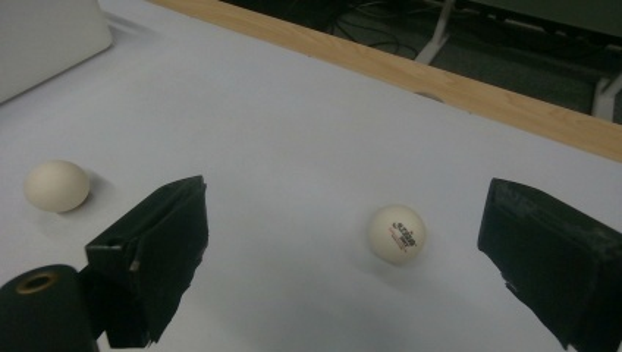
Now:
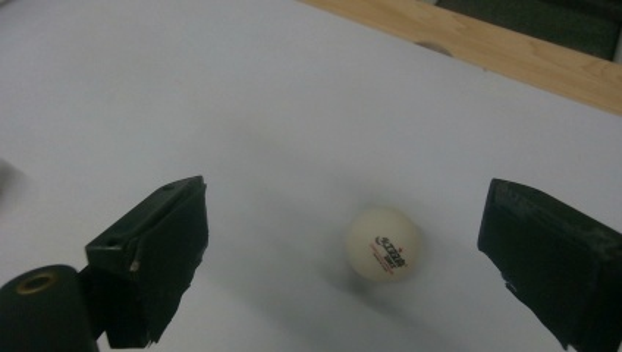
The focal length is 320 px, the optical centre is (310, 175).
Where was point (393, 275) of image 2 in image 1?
[406, 253]
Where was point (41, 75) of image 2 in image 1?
[120, 111]
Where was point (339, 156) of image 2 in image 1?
[358, 174]
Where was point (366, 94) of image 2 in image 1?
[377, 129]
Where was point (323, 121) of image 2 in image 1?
[344, 148]
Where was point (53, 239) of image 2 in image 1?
hidden
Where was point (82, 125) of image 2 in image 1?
[154, 148]
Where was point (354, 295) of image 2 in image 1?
[375, 276]
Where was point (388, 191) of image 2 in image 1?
[397, 200]
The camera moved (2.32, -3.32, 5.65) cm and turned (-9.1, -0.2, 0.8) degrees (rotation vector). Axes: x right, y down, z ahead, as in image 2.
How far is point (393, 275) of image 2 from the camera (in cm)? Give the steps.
Same point in image 1: (406, 253)
Lens distortion: small
Corrected for the turn = (406, 253) rotated by (9.1, 0.2, -0.8) degrees = (406, 199)
Parallax in y = 199 - 275 = -76 px
Pixels from centre = 199 - 175 = 24 px
Depth = (focal length * move down - pixels from centre * move ahead) / parallax = (320 * (-3.32) - 24 * 5.65) / (-76) = (-1062.4 - 135.6) / (-76) = -1198 / (-76) = 15.8 cm
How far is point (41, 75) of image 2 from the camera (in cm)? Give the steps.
Same point in image 1: (120, 111)
Lens distortion: small
Corrected for the turn = (120, 111) rotated by (9.1, 0.2, -0.8) degrees = (112, 59)
Parallax in x = 112 - 41 = 71 px
Pixels from centre = 112 - 310 = -198 px
Depth = (focal length * move right - pixels from centre * move ahead) / parallax = (320 * 2.32 - (-198) * 5.65) / 71 = (742.4 - (-1118.7)) / 71 = 1861.1 / 71 = 26.2 cm
